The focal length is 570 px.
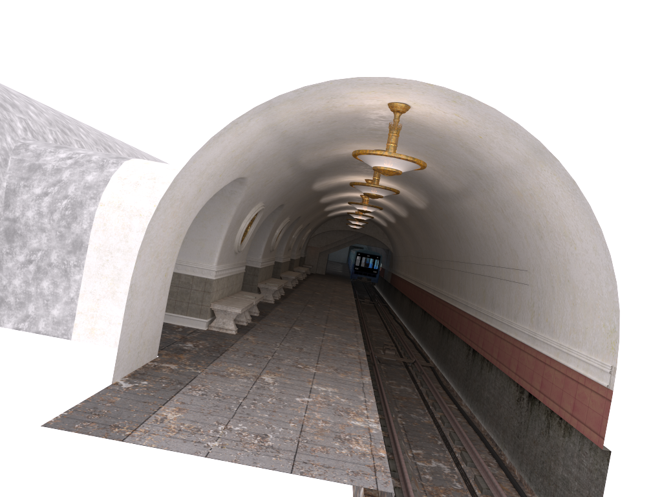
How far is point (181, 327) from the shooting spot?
10749 mm

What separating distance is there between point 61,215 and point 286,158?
150 inches

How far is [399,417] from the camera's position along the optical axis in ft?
37.8

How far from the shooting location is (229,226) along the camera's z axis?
430 inches

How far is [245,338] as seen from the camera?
35.2 ft

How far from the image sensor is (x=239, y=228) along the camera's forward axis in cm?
1190

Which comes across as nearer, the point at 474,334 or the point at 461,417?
the point at 461,417

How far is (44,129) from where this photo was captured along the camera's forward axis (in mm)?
10331

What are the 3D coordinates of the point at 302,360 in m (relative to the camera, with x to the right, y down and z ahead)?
(-0.48, 1.90, 9.70)

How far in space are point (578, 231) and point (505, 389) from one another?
4398 millimetres

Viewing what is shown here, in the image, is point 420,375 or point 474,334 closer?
point 474,334

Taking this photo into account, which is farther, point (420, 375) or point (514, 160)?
point (420, 375)

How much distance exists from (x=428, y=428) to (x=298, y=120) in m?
6.57

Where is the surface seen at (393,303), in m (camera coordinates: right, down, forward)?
(3.58, 3.14, 32.91)

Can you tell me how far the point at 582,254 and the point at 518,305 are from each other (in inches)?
123

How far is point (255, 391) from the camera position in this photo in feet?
24.0

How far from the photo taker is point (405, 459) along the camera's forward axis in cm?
882

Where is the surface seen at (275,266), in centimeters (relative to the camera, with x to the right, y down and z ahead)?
(-223, 71, 2291)

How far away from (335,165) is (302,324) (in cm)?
387

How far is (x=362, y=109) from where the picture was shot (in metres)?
8.04

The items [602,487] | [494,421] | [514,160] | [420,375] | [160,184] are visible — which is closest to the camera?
[602,487]

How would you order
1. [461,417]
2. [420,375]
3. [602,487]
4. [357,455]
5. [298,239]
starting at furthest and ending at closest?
1. [298,239]
2. [420,375]
3. [461,417]
4. [602,487]
5. [357,455]

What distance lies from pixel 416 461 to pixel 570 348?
10.3 ft
